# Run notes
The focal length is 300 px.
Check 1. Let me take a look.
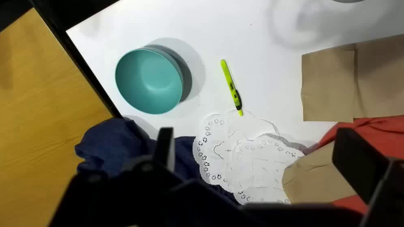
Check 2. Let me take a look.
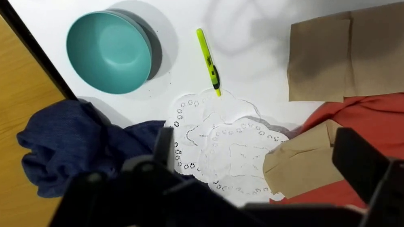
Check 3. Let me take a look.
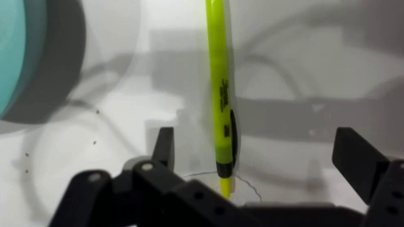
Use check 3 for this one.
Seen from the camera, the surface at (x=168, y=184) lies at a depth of 10.1 cm.
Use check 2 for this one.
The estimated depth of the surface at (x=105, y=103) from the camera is 71.3 cm.
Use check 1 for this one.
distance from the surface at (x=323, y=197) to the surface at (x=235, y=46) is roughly 45.1 cm
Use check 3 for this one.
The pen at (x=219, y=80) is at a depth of 21.1 cm.
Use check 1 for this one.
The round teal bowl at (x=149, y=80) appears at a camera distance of 76.6 cm.
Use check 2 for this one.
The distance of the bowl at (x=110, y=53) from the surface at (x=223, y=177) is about 43.3 cm.
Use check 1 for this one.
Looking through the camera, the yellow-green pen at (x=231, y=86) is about 72.7 cm away.
